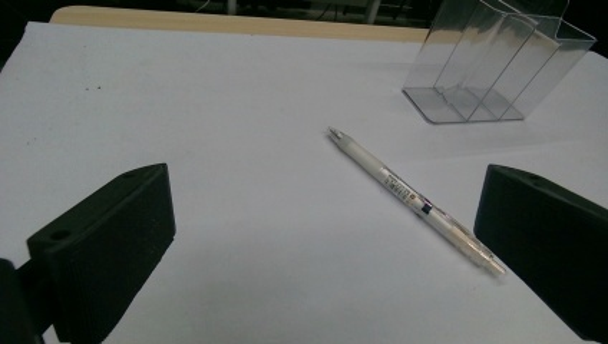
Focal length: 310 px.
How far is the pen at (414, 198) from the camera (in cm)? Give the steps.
True size ≈ 14.9 cm
Edges: (331, 128), (502, 273)
Size in the image = sqrt((502 - 331)^2 + (273 - 128)^2) = 224 px
Depth = focal length * true size / size in the image = 310 * 14.9 / 224 = 20.6 cm
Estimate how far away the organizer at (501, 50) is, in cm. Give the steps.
True size ≈ 13.7 cm
Edges: (415, 61), (577, 61)
Size in the image = 577 - 415 = 162 px
Depth = focal length * true size / size in the image = 310 * 13.7 / 162 = 26.2 cm
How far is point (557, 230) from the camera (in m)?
0.068
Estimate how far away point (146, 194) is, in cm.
7.7
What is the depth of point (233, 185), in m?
0.198
